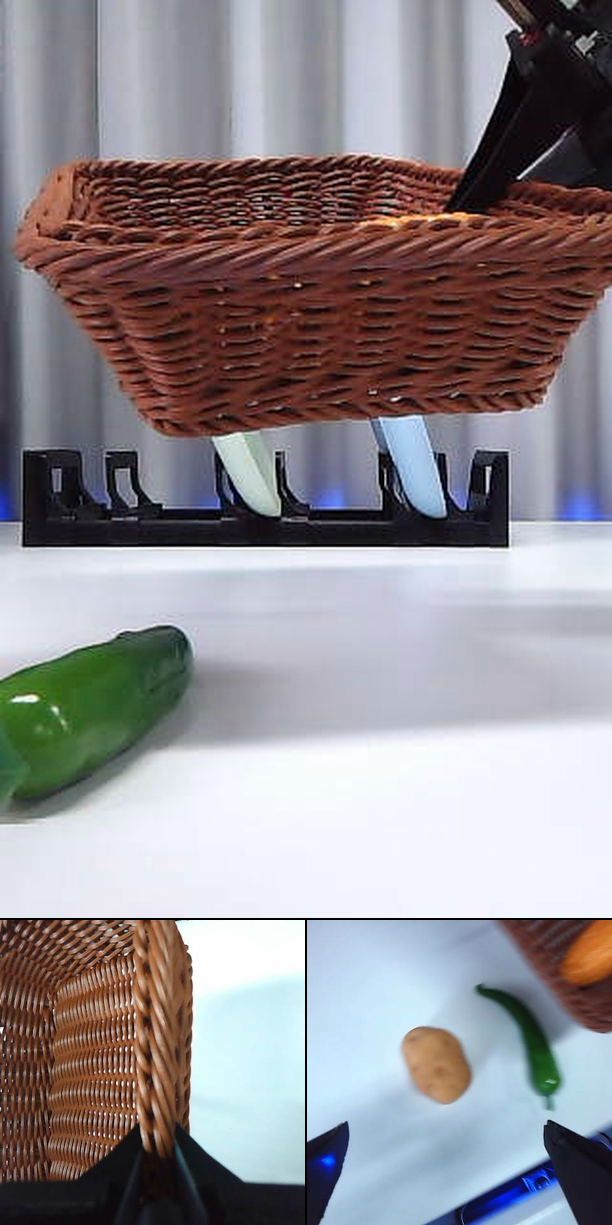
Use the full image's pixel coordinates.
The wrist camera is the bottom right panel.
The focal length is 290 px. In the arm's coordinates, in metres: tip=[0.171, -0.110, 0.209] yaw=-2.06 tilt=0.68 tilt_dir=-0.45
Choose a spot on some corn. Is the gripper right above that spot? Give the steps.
Corn: at (605, 948)
Going straight down, the gripper lands at: (454, 1153)
Error right in the image ≈ 0.136 m
Error up in the image ≈ 0.166 m
Image right, in the arm's axes = (cos(yaw), sin(yaw)) = (cos(-2.06), sin(-2.06)) = (-0.470, -0.883)
Image up, in the arm's axes = (-sin(yaw), cos(yaw)) = (0.883, -0.470)
Move = error right × image right + error up × image up = 0.136 × (-0.470, -0.883) + 0.166 × (0.883, -0.470) = (0.083, -0.198) m
Target = tip + move = (0.171, -0.110) + (0.083, -0.198) = (0.254, -0.308) m
Distance to move = √(0.083² + (-0.198)²) = 0.215 m
Lined up (within 0.02 m)? 0.215 ≥ 0.02, so no
